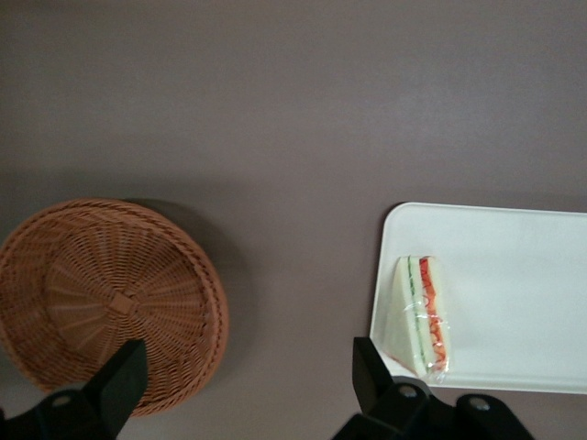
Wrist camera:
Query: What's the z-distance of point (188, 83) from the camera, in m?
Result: Around 0.423 m.
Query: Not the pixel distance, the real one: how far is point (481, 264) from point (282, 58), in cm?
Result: I'd say 36.9 cm.
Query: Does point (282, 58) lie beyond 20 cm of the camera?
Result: yes
